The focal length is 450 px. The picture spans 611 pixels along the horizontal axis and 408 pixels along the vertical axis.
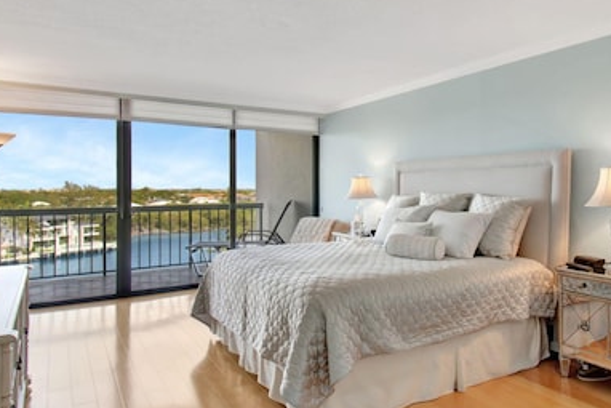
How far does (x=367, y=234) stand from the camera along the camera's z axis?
15.5 feet

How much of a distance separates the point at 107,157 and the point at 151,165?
0.50 metres

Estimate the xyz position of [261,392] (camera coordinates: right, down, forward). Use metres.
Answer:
(-0.25, 1.14, 2.84)

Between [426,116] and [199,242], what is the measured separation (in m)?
3.45

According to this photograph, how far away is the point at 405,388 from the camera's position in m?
2.56

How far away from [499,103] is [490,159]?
493 mm

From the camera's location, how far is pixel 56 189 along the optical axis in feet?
18.0

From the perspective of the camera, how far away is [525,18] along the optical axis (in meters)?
2.79

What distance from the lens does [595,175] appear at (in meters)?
2.91

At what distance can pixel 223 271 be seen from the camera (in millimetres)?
3419

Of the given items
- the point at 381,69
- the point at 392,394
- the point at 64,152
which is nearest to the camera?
the point at 392,394

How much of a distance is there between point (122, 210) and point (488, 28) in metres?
4.21

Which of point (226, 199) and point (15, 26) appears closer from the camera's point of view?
point (15, 26)

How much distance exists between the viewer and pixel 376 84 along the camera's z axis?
15.5ft

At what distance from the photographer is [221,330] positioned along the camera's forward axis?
3.62m

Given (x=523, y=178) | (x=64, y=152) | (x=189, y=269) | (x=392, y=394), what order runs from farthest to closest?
(x=189, y=269), (x=64, y=152), (x=523, y=178), (x=392, y=394)

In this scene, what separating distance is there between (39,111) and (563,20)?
15.8ft

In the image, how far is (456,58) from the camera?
3.73 m

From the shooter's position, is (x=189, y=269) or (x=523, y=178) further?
(x=189, y=269)

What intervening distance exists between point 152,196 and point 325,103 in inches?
95.3

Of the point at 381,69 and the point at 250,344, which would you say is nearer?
the point at 250,344

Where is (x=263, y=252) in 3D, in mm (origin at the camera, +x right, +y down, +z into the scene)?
(-302, 361, 3533)

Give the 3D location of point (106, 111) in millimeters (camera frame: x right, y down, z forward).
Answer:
(-2089, -1003, 5108)
